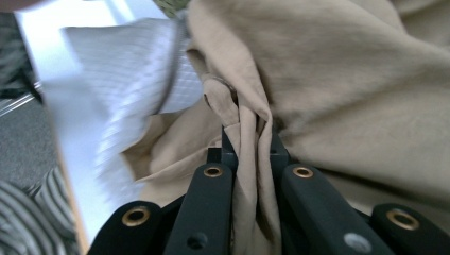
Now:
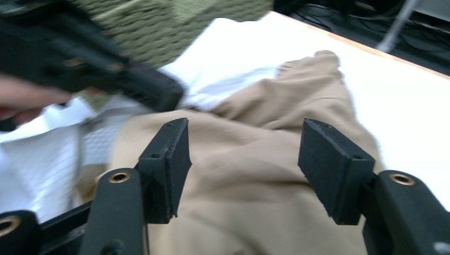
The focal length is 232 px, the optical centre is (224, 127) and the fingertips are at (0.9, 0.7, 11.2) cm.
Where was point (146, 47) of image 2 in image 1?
out of view
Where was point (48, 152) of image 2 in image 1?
[132, 54]
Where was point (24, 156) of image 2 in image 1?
[97, 53]
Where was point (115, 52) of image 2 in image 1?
out of view
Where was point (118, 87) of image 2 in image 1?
out of view
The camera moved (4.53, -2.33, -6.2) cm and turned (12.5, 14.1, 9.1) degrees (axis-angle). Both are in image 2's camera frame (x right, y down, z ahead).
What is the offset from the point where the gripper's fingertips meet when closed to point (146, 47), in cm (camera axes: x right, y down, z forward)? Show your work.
In image 1: out of view, so can't triangulate
Estimated depth ≈ 30.2 cm
Right of the camera = (x − centre x) × depth ÷ focal length = (146 − 224) × 30.2 ÷ 232 = -10.2 cm
Down from the camera = (y − centre y) × depth ÷ focal length = (47 − 127) × 30.2 ÷ 232 = -10.4 cm
Offset = (right, down, depth) − fingertips = (-10.2, -10.4, 30.2) − (0.9, 0.7, 11.2) = (-11.1, -11.1, 19.0) cm
If I closed now, would that point be between the fingertips? no
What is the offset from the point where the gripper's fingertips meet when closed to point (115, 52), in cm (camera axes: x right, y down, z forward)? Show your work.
In image 1: out of view, so can't triangulate
Estimated depth ≈ 14.3 cm
Right of the camera = (x − centre x) × depth ÷ focal length = (115 − 224) × 14.3 ÷ 232 = -6.7 cm
Down from the camera = (y − centre y) × depth ÷ focal length = (52 − 127) × 14.3 ÷ 232 = -4.6 cm
Offset = (right, down, depth) − fingertips = (-6.7, -4.6, 14.3) − (0.9, 0.7, 11.2) = (-7.6, -5.3, 3.1) cm
If I closed now, would that point be between the fingertips? no
